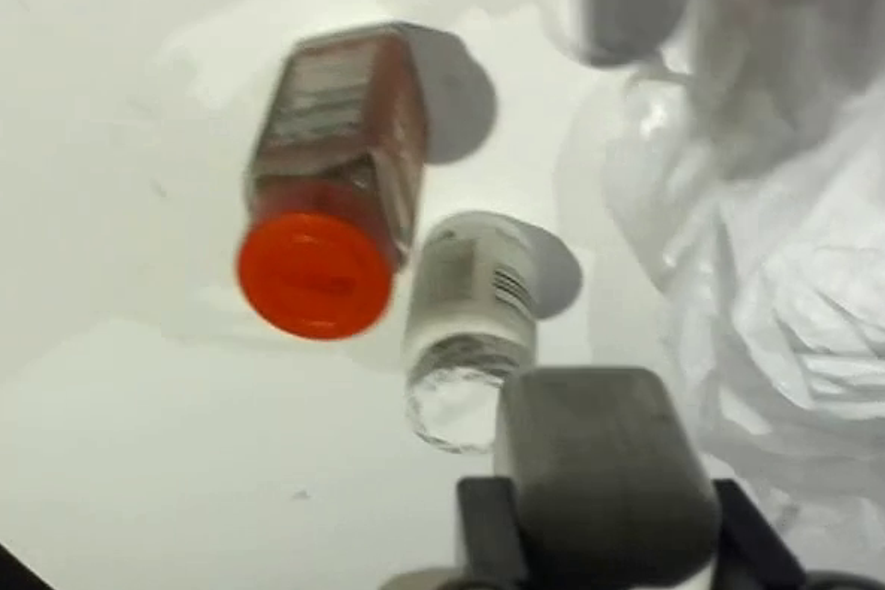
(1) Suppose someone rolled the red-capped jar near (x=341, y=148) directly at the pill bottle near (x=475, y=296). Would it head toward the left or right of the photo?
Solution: right
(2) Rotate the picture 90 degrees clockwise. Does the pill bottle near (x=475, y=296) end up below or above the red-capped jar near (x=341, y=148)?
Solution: below
